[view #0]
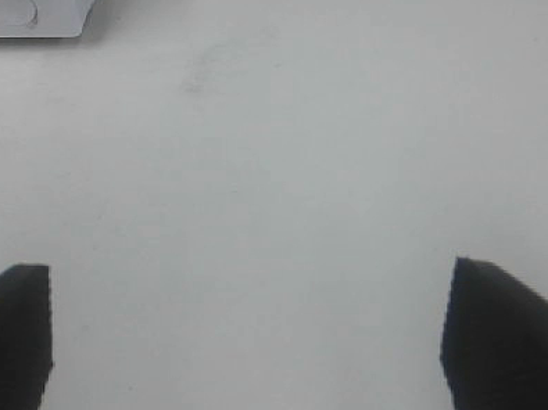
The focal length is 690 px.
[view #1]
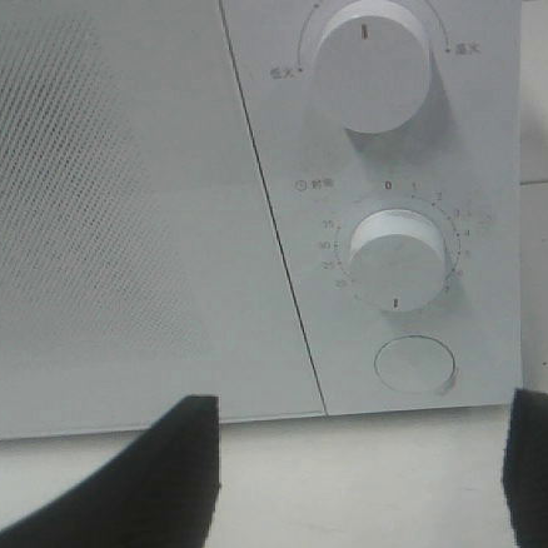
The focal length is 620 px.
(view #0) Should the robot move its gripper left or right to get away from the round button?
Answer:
Right.
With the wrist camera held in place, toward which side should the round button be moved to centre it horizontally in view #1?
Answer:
Left.
